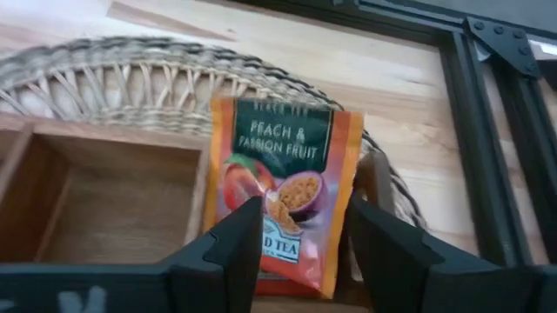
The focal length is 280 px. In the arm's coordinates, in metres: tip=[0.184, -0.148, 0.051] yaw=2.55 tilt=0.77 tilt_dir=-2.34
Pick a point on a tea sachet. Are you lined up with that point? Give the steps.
Tea sachet: pixel (283, 196)
Spot straight below the gripper: (299, 212)
Gap right in the picture ~ -0.008 m
Gap up in the picture ~ 0.007 m
Picture right, in the arm's axes = (cos(yaw), sin(yaw)) = (cos(2.55), sin(2.55)) = (-0.830, 0.558)
Picture up, in the arm's axes = (-sin(yaw), cos(yaw)) = (-0.558, -0.830)
Move = gap right * picture right + gap up * picture up = -0.008 * (-0.830, 0.558) + 0.007 * (-0.558, -0.830) = (0.003, -0.010) m
New position = tip + move = (0.184, -0.148) + (0.003, -0.010) = (0.187, -0.158) m
Distance to move = sqrt(0.003**2 + (-0.010)**2) = 0.010 m
Lined up (within 0.02 m)? 0.010 < 0.02, so yes
